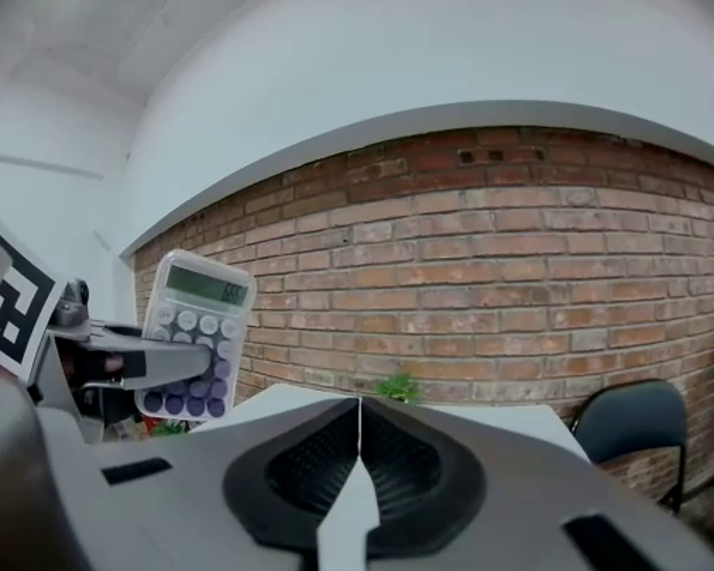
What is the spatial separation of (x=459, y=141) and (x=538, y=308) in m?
0.447

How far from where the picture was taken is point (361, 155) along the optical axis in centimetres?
54.9

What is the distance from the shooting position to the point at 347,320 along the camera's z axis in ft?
1.858

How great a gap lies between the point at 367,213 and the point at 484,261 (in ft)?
1.026

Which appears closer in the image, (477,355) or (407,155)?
(477,355)

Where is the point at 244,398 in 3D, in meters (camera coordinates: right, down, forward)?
(-0.452, 0.449, 0.735)

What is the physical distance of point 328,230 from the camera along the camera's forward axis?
58.9 centimetres

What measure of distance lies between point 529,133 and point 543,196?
0.178 m

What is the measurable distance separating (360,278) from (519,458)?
516 mm

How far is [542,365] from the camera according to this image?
0.382 metres

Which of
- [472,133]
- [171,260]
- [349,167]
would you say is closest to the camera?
[171,260]

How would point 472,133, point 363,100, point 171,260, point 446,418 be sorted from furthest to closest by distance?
1. point 472,133
2. point 363,100
3. point 171,260
4. point 446,418

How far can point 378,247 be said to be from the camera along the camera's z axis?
53.5 cm

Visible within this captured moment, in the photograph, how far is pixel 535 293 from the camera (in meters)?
0.396

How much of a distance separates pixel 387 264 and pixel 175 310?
0.450 metres

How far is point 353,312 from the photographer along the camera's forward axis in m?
0.560

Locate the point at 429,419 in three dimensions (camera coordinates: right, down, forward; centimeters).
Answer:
(3.1, 5.8, 7.9)

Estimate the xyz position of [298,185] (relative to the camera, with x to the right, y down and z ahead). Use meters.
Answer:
(-0.184, -0.317, 0.628)

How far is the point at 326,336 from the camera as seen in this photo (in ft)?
1.935

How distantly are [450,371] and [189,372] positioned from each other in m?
0.506

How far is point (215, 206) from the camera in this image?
0.796 m

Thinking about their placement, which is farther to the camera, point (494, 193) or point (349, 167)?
point (349, 167)

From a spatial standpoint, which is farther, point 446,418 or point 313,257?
point 313,257
